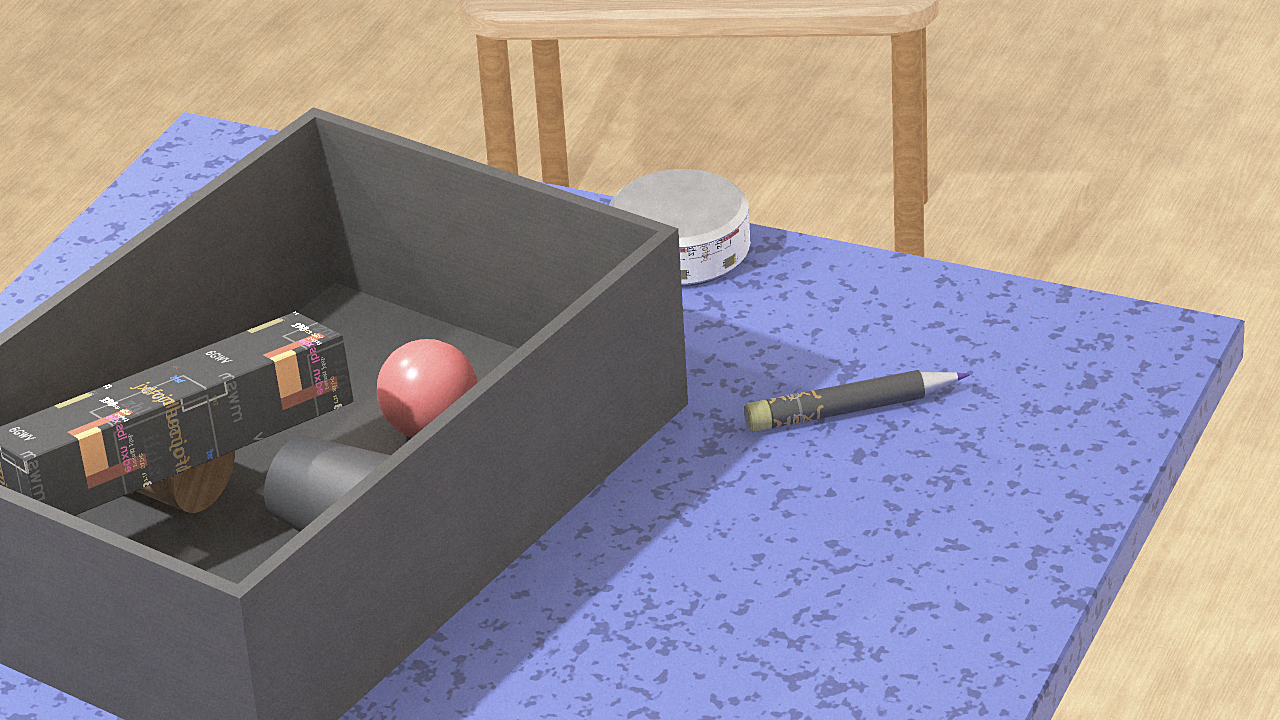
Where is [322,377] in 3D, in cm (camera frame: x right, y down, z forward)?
(-17.3, 1.0, 202.8)

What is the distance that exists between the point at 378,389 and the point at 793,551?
258 millimetres

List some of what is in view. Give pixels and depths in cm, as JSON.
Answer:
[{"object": "ball", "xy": [422, 383], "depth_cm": 207.0}, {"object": "box", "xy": [176, 415], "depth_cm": 197.8}]

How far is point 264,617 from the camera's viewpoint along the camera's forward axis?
183.3 centimetres

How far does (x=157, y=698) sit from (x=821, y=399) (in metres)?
0.430

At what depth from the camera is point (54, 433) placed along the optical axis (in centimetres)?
195.5

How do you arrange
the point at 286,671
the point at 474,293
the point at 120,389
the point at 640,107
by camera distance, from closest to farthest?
the point at 286,671 < the point at 120,389 < the point at 474,293 < the point at 640,107

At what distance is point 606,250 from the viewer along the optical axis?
2.090m

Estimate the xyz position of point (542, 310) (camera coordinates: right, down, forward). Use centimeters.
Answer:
(-5.6, -2.9, 214.7)

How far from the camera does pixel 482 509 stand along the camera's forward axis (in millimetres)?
1974

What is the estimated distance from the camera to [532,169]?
4024 mm

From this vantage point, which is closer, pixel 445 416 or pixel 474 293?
pixel 445 416

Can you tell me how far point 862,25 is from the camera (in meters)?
3.357

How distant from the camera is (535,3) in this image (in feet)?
11.122

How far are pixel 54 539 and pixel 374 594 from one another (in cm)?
16.5

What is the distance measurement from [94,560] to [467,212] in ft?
1.231

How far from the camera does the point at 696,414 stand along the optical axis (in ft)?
6.952

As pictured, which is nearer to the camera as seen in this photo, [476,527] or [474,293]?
[476,527]
